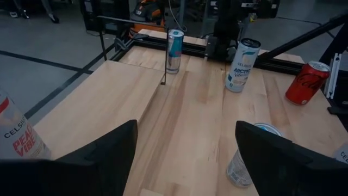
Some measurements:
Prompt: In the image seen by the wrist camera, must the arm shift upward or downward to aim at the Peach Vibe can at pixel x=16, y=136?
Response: Shift down.

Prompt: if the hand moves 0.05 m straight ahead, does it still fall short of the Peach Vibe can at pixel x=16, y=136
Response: Yes.

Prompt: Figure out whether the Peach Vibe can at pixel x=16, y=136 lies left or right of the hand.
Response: Hmm, left.

